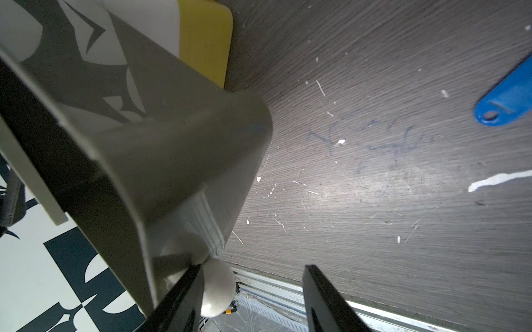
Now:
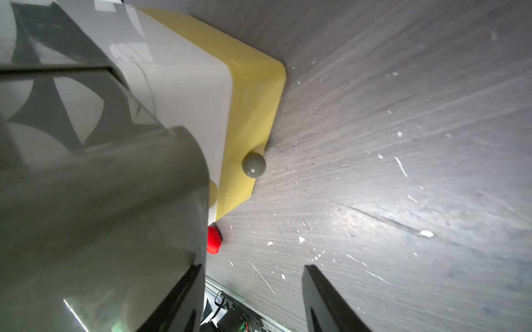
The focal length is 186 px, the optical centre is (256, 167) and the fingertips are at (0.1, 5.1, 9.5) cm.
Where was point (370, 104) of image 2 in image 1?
[296, 37]
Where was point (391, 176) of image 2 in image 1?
[315, 97]
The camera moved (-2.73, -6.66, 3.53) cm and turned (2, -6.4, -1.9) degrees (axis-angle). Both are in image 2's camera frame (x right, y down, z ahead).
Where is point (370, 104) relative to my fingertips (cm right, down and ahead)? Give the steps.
In image 1: (296, 37)
Lens distortion: small, but non-square pixels can throw off triangulation
Depth by eye ≈ 15.0 cm
Right of the camera ≈ 9.2 cm
Down from the camera ≈ -4.7 cm
Offset = (right, down, depth) − fingertips = (9.2, -4.7, 15.0) − (0.1, 5.1, 9.5) = (9.1, -9.8, 5.5) cm
Between the fingers? no
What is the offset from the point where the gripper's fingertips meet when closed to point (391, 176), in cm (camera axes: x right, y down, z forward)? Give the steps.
In image 1: (315, 97)
Lens distortion: small, but non-square pixels can throw off triangulation
Depth by eye ≈ 15.7 cm
Right of the camera = (x − centre x) × depth ÷ focal length = (391 − 256) × 15.7 ÷ 186 = 11.4 cm
Down from the camera = (y − centre y) × depth ÷ focal length = (176 − 167) × 15.7 ÷ 186 = 0.8 cm
Offset = (right, down, depth) − fingertips = (11.4, 0.8, 15.7) − (0.1, 5.1, 9.5) = (11.3, -4.3, 6.2) cm
Between the fingers? no
